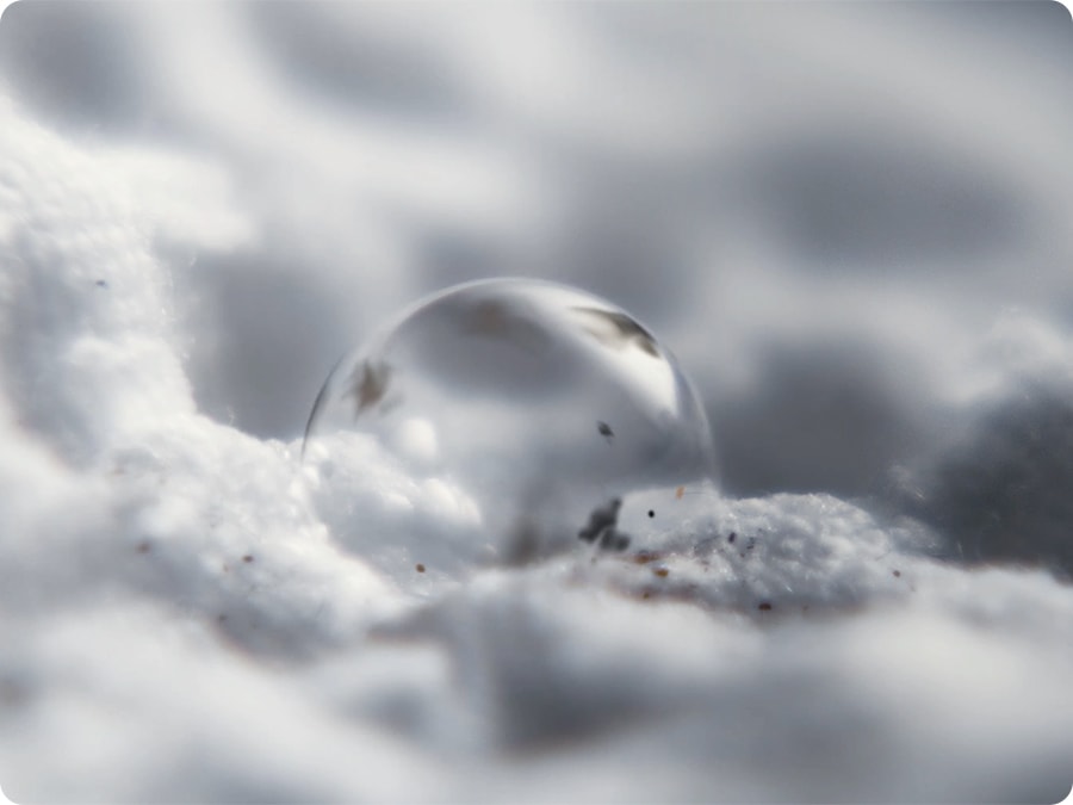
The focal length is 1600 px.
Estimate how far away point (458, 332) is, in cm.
13.6
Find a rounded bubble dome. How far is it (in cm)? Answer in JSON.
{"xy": [522, 408], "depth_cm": 13.1}
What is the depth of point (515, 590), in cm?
13.2
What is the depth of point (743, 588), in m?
0.14
